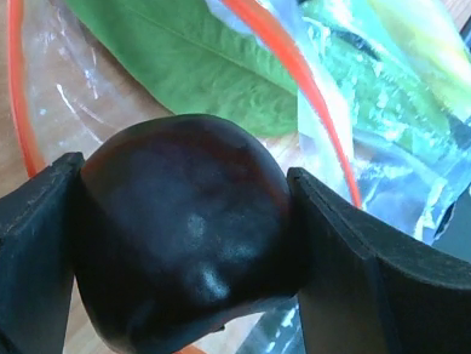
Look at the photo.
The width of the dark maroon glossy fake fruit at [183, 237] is 0.058 m.
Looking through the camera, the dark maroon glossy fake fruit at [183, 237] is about 0.103 m away.
